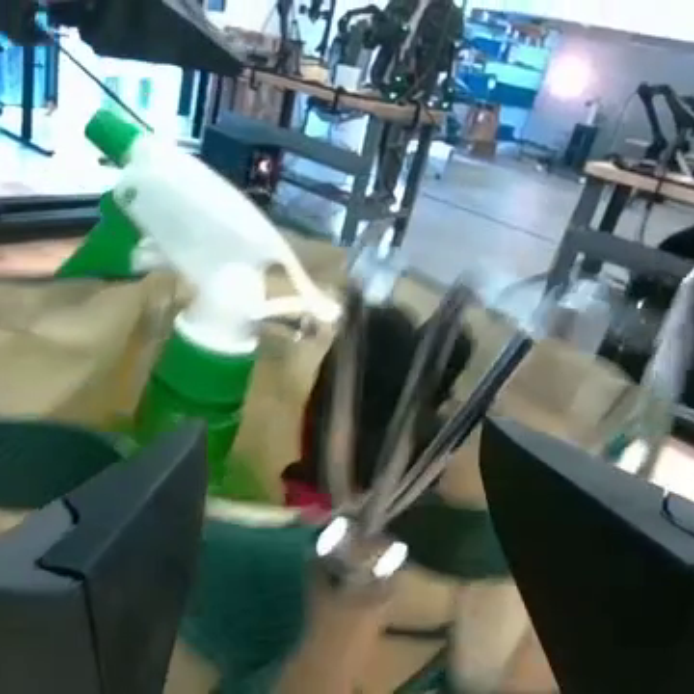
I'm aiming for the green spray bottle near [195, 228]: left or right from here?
Left.
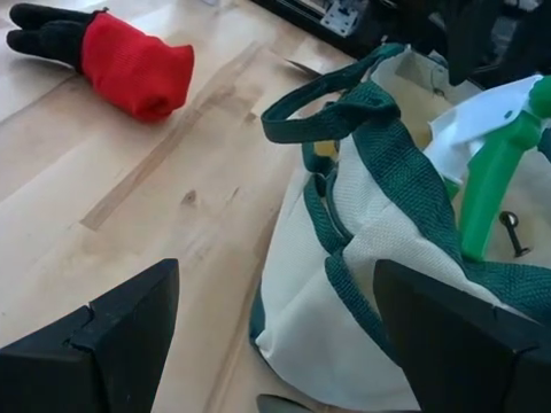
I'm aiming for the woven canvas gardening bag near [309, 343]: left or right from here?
Right.
